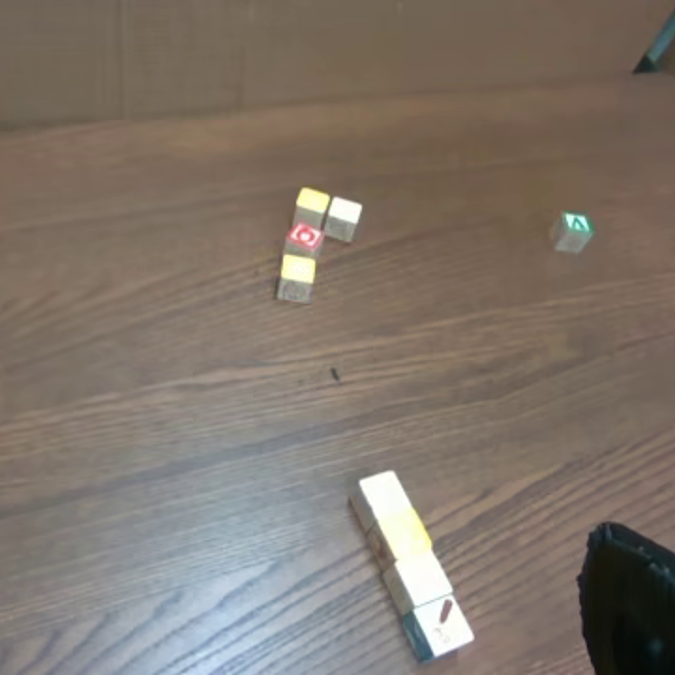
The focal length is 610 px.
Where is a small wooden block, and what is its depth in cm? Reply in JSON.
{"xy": [437, 630], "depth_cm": 38.7}
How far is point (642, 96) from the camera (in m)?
0.91
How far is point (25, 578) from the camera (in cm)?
40.0
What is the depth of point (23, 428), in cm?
46.2
